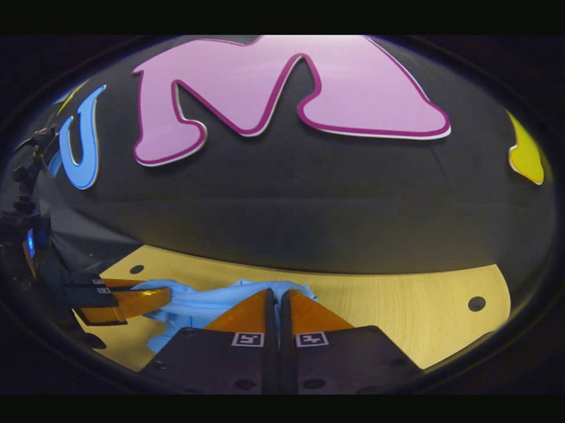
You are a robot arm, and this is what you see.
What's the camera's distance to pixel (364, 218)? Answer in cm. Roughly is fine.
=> 22 cm
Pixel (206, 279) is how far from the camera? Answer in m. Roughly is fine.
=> 0.39 m
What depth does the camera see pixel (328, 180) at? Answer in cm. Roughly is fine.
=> 20 cm
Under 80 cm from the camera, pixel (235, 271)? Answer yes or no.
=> yes
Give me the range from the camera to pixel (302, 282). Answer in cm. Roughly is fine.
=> 36 cm
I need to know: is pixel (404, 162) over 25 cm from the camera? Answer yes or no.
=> no
